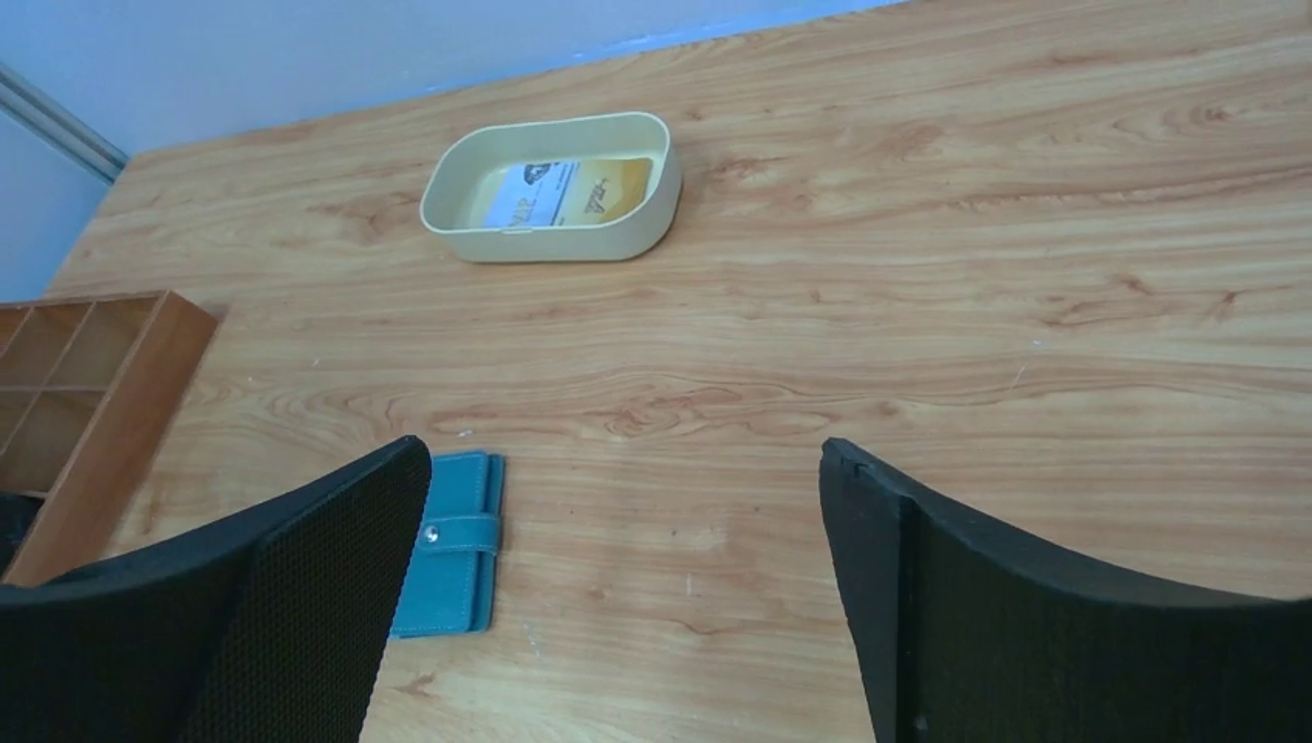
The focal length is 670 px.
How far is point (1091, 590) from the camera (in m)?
0.066
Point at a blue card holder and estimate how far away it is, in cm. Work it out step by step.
Location: (444, 607)
Edges: (439, 633), (460, 454)
Span in pixels = sqrt((460 - 439)^2 + (633 - 454)^2) = 180 px
Actual span: about 10.1 cm
Distance = focal length * actual span / span in pixels = 670 * 10.1 / 180 = 37.6 cm
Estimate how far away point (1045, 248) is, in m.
0.365
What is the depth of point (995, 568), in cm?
7.6
